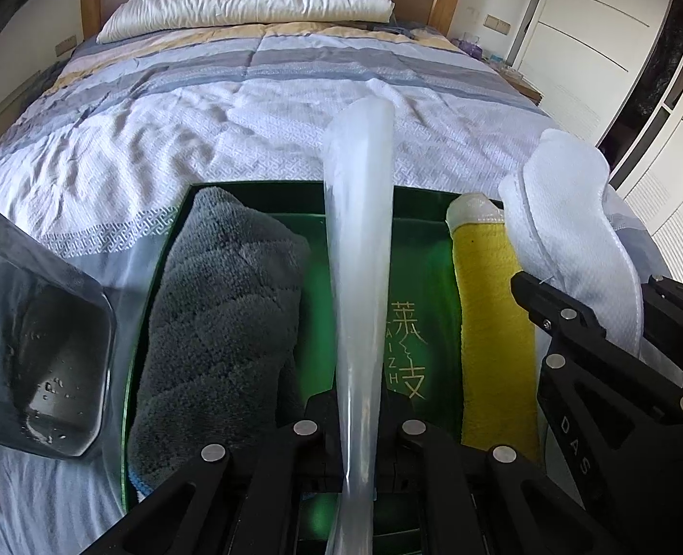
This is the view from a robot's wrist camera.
the rolled grey towel at (219, 325) z-depth ... 11 cm
excess range of the point at (295, 97) relative to the translucent insole at (358, 259) ... 24 cm
depth order the green tray at (421, 201) vs the yellow cloth at (493, 325) - farther ... The green tray
range to the point at (467, 372) ... 15 cm
the striped grey-and-white quilt at (267, 128)-the point at (165, 190) closer to camera ... The point at (165, 190)
the point at (242, 302)-to-point at (386, 97) depth gap ... 25 cm
